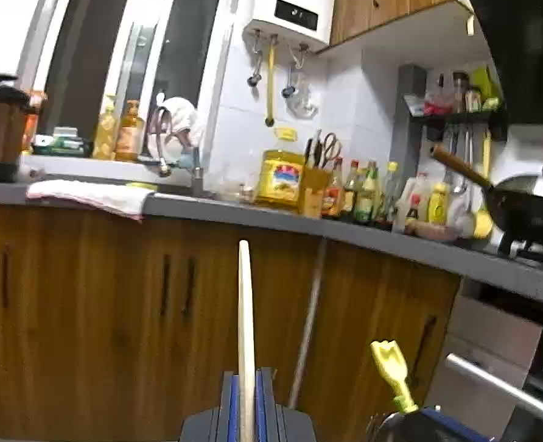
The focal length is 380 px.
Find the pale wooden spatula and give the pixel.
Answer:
(246, 316)

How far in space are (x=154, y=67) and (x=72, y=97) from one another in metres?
0.374

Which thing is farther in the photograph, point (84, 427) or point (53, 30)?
point (53, 30)

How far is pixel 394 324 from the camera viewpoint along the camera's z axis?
775 mm

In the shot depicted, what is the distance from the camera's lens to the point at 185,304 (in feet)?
3.030

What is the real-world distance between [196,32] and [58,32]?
631 millimetres

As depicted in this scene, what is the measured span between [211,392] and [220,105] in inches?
43.13

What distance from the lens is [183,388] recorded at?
93.9 centimetres

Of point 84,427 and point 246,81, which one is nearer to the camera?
point 84,427

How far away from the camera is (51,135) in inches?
50.53

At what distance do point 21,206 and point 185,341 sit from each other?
1.787ft

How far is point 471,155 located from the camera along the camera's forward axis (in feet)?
3.946

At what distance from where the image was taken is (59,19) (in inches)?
50.33

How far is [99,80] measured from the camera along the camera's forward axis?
55.09 inches

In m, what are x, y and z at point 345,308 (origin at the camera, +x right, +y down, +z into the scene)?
(0.193, 0.221, 0.939)

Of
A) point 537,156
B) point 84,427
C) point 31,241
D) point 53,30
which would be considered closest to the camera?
point 31,241

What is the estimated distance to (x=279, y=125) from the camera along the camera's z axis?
1.583 metres

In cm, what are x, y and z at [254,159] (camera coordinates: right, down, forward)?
(-6.8, -25.0, 150.6)
